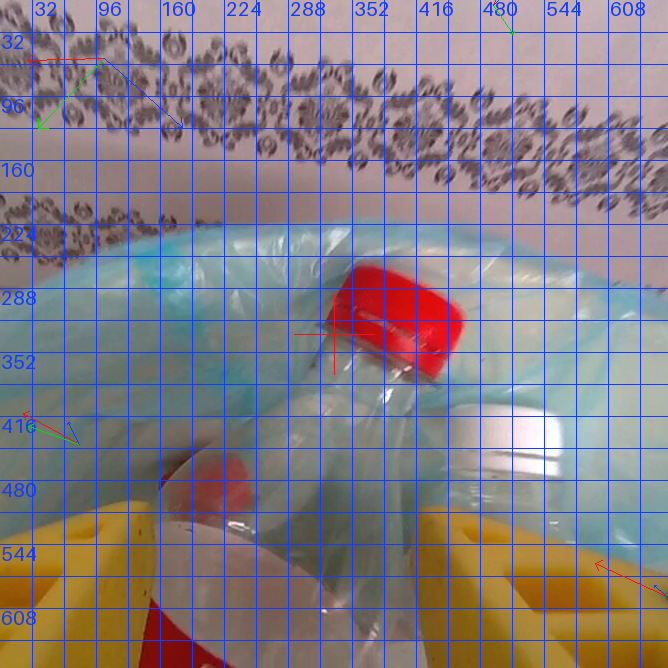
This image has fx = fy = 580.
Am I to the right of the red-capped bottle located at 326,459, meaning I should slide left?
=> No.
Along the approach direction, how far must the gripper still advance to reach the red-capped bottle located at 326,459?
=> Approx. 0.040 m.
